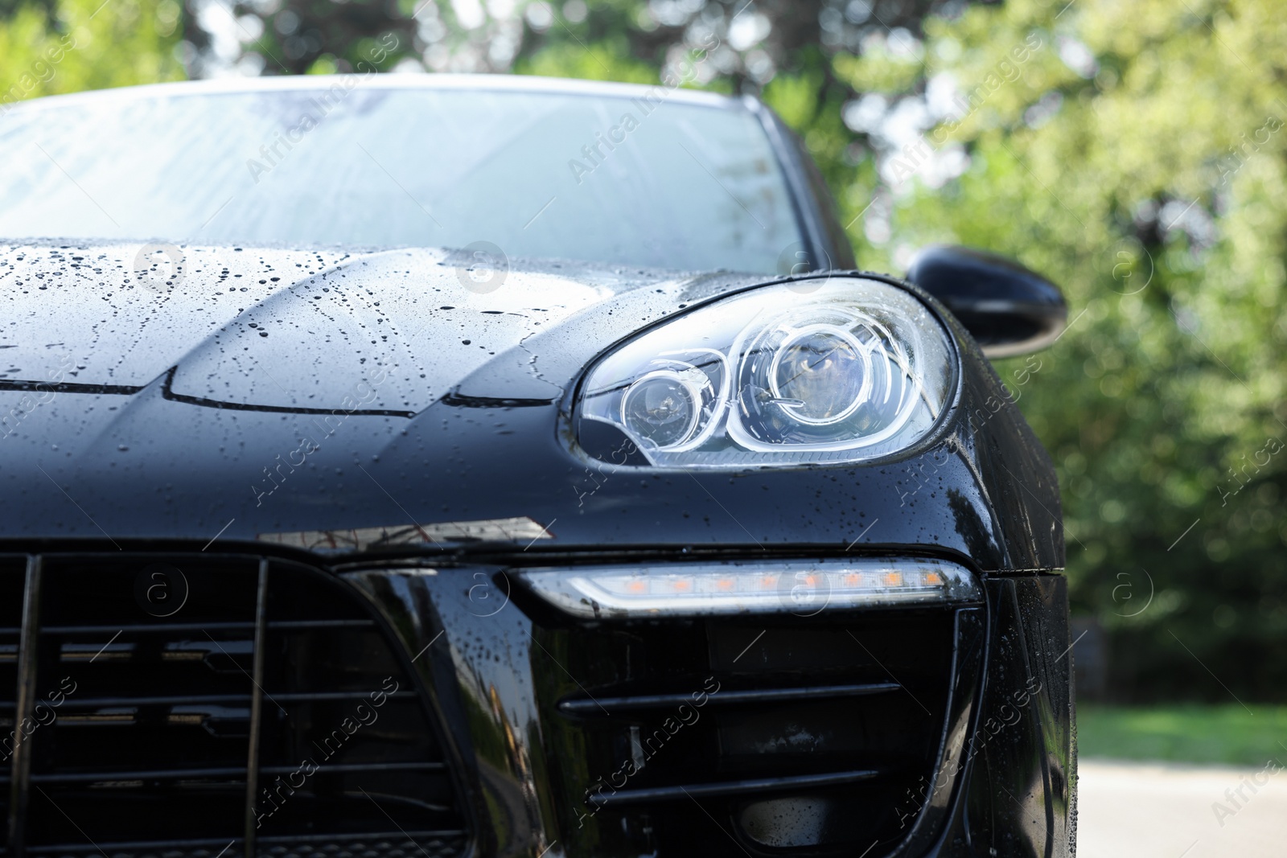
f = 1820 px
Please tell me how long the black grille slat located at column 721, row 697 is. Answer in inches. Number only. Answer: 13.6
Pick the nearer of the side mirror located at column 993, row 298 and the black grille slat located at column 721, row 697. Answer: black grille slat
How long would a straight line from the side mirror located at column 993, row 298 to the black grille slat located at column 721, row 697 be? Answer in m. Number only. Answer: 1.147
